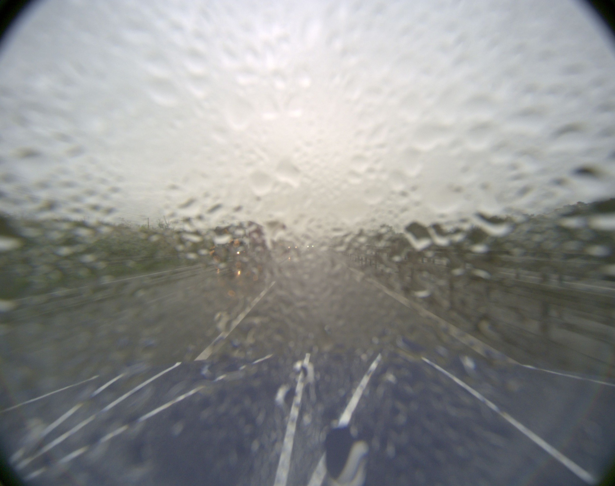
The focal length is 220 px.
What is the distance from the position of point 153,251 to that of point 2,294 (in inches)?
536

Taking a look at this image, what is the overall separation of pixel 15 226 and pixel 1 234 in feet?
11.5

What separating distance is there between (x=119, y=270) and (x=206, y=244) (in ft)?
76.4

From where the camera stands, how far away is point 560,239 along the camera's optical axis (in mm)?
24923

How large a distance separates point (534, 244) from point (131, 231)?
49086mm

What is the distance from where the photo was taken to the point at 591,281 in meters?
3.24

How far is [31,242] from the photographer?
1325 cm

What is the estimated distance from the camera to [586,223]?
77.6 ft

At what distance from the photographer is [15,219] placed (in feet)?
48.9

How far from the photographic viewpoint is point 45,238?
569 inches

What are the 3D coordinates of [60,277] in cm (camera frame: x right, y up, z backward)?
(-1237, -161, -1075)

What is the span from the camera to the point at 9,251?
39.7 ft

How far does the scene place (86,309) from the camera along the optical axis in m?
5.71

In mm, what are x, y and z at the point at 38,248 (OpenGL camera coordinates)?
(-16800, -216, -13435)

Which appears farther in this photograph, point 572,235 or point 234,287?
point 572,235

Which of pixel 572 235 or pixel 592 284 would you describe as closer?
pixel 592 284

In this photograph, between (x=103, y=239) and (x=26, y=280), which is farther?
(x=103, y=239)

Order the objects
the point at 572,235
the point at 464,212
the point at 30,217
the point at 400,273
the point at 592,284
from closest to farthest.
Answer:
the point at 464,212, the point at 592,284, the point at 400,273, the point at 30,217, the point at 572,235

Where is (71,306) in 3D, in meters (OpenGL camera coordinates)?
(-6.91, -1.78, -6.30)

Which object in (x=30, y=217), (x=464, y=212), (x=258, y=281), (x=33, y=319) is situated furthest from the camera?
(x=30, y=217)

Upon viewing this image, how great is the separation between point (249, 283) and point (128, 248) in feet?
57.4

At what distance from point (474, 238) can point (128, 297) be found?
46739mm

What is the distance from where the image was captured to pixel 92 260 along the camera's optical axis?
1520cm
